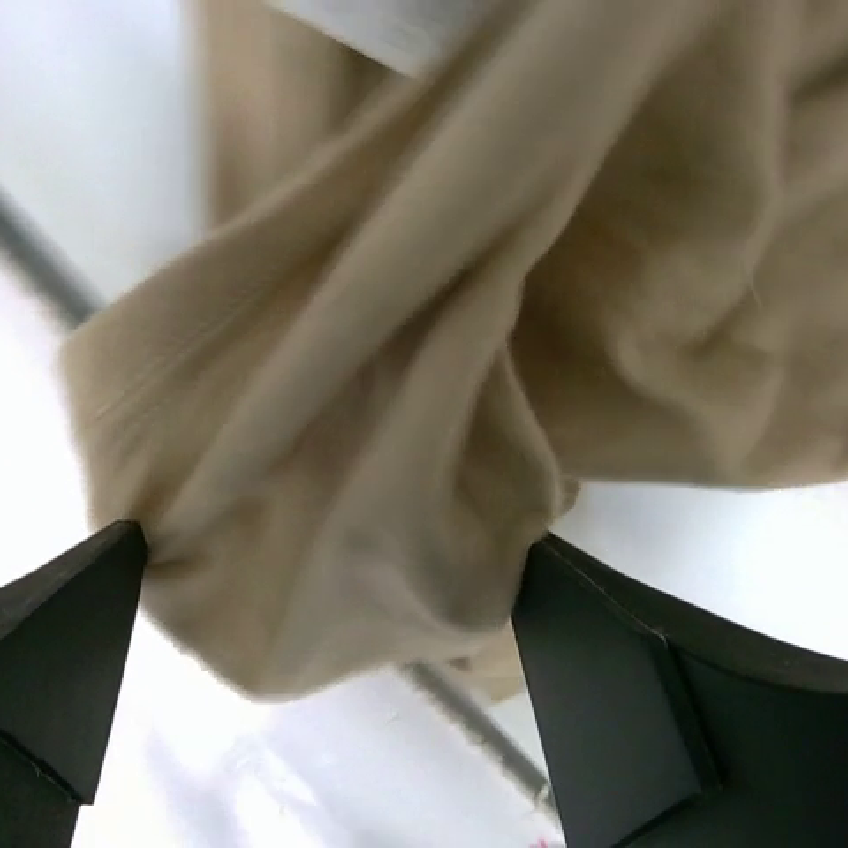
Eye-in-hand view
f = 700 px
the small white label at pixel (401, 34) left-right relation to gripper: Right
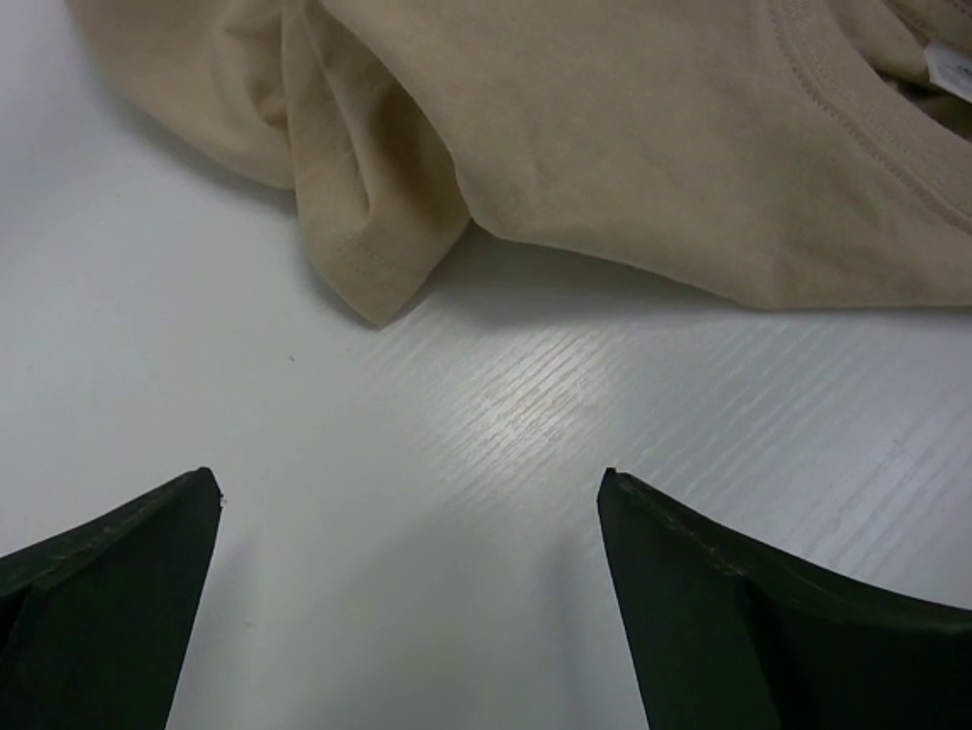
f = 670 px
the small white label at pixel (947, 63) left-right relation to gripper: Right
